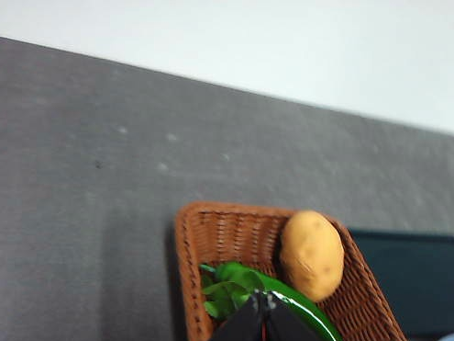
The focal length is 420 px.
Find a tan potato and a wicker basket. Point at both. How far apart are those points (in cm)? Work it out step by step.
Tan potato: pixel (313, 252), depth ~ 40.5 cm
Wicker basket: pixel (216, 233), depth ~ 42.6 cm
Difference across the image ~ 9.8 cm
Depth difference = 42.6 - 40.5 = 2.1 cm
Straight-line distance = sqrt(difference across the image**2 + depth difference**2) = sqrt(9.8**2 + 2.1**2) = 10.0 cm
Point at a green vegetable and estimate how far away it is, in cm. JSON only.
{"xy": [237, 279], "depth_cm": 36.7}
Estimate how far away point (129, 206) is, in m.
0.46
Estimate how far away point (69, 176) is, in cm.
46.4
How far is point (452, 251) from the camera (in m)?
0.62
